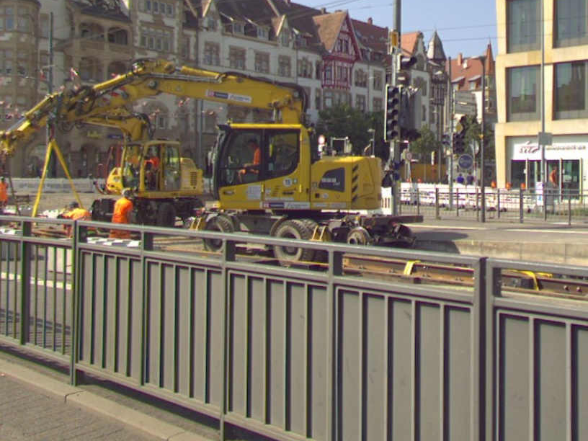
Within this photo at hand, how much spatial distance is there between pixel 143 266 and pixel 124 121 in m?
15.7

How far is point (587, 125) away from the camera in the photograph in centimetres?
3489

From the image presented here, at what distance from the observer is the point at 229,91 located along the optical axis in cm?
1693

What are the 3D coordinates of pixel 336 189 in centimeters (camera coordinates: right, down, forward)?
(96, -67, 1562)

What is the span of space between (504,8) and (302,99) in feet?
83.9

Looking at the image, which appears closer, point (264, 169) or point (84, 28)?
point (264, 169)

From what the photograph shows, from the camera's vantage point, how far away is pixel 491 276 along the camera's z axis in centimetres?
1172

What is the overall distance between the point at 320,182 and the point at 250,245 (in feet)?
10.2

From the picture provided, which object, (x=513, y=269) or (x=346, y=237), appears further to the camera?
(x=346, y=237)

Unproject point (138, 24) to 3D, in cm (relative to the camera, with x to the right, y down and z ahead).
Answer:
(-1407, -1748, 6584)

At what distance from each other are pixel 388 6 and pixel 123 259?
88.5ft

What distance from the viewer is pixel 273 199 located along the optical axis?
51.5 ft

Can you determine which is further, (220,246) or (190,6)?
(190,6)

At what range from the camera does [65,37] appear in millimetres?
63304

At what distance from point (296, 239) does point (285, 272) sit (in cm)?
250

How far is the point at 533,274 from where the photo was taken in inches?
459

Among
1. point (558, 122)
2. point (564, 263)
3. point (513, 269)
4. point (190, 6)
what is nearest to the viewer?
point (513, 269)

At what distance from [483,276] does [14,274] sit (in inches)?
281

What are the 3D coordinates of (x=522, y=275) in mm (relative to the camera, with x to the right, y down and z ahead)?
(3718, 871, 11489)

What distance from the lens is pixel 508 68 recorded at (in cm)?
3797

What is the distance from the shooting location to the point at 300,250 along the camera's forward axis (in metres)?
15.1

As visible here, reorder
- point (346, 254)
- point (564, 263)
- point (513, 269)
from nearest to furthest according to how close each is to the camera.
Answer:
point (513, 269), point (564, 263), point (346, 254)

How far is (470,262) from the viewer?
13635 mm
